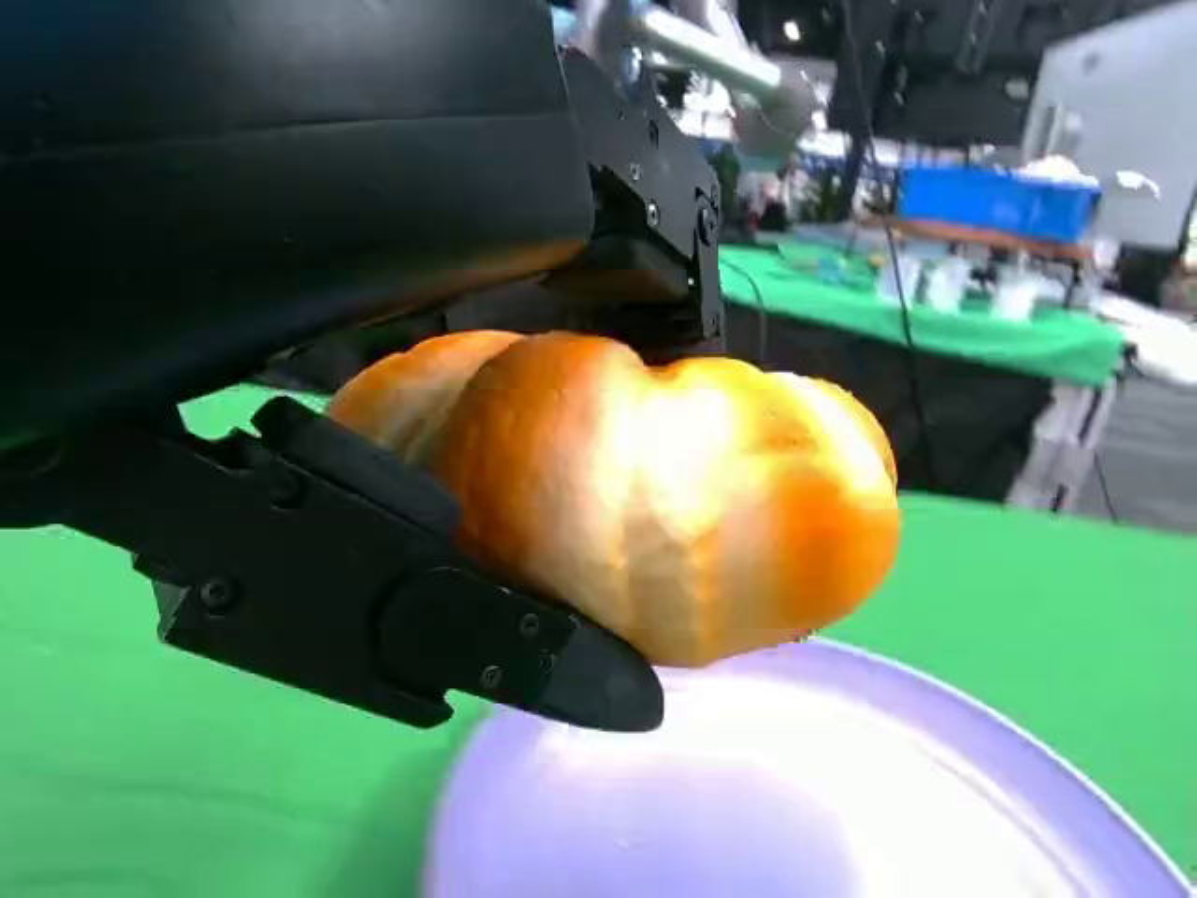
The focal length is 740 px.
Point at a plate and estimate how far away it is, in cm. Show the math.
Pixel: (825, 786)
Edge pixels: (455, 767), (1074, 767)
Size in the image = 1074 − 455 = 619 px
True size ≈ 19.0 cm
Depth = focal length × true size / size in the image = 740 × 19.0 / 619 = 22.7 cm
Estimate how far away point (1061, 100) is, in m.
1.49
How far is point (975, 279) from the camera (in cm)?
101.5
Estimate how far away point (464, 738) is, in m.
0.24
